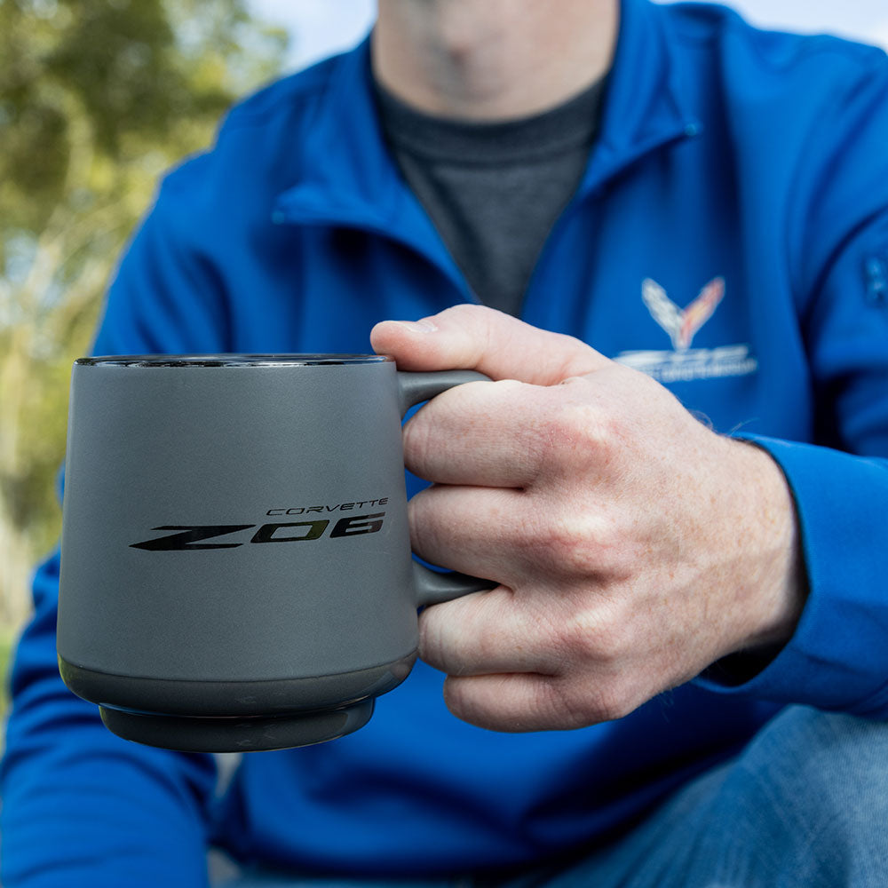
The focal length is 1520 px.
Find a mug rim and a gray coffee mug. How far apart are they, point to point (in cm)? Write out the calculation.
Mug rim: at (231, 360), depth ≈ 36.9 cm
Gray coffee mug: at (239, 543), depth ≈ 36.1 cm
Difference in the image plane ≈ 4.4 cm
Depth difference = 36.9 - 36.1 = 0.8 cm
Distance = √(difference in the image plane² + depth difference²) = √(4.4² + 0.8²) = 4.5 cm
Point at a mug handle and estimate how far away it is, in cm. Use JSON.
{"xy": [408, 399], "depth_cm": 39.8}
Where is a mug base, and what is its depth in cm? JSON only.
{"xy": [237, 729], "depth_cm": 37.7}
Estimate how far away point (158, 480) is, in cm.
36.4
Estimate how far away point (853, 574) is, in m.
0.45
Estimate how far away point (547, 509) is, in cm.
39.6
